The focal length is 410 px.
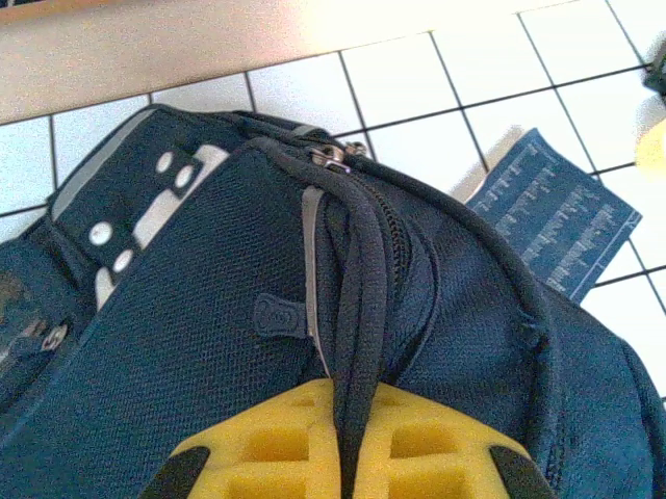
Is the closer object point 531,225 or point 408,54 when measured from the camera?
point 531,225

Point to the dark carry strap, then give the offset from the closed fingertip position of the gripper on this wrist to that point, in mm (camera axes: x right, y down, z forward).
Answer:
(359, 282), offset (4, -28, -15)

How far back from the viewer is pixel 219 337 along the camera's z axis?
5.02 inches

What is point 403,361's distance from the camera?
3.77 inches

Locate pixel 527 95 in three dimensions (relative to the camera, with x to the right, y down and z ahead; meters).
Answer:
(0.197, -0.158, 0.411)

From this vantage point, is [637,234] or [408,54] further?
[408,54]

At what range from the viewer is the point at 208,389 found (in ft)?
0.41

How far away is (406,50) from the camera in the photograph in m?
0.43

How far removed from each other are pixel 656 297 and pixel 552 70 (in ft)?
0.80

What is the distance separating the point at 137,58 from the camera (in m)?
0.38

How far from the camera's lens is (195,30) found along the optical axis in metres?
0.36

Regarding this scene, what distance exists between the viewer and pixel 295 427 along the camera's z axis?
71mm

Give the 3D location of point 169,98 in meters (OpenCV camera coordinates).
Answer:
(-0.163, -0.155, 0.412)

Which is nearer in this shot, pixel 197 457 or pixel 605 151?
pixel 197 457

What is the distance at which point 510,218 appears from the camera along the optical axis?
36.0cm

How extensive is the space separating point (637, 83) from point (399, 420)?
496 millimetres

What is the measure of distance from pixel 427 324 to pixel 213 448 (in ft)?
0.18
